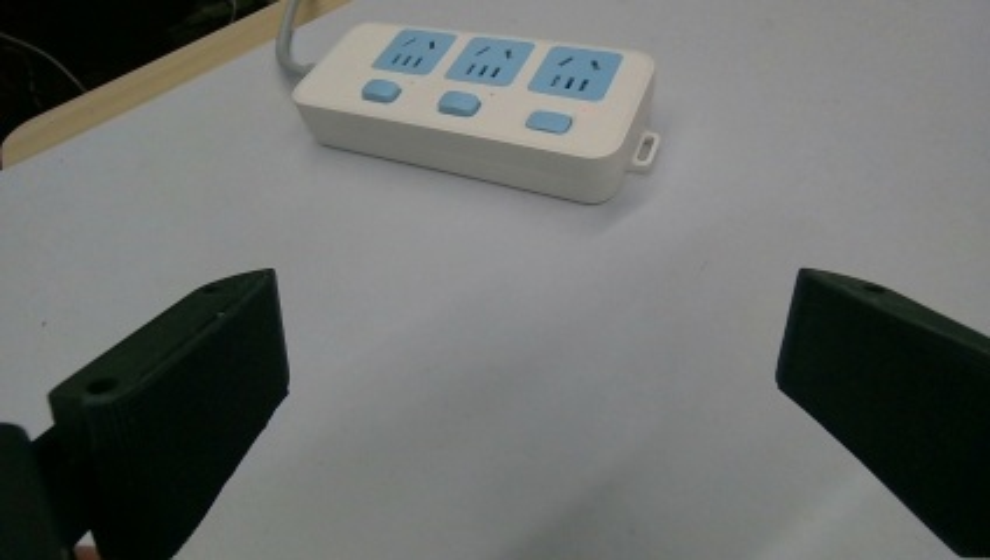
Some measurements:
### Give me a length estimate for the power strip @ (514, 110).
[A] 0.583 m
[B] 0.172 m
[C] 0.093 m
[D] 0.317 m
[B]

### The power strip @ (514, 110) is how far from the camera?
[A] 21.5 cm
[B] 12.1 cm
[A]

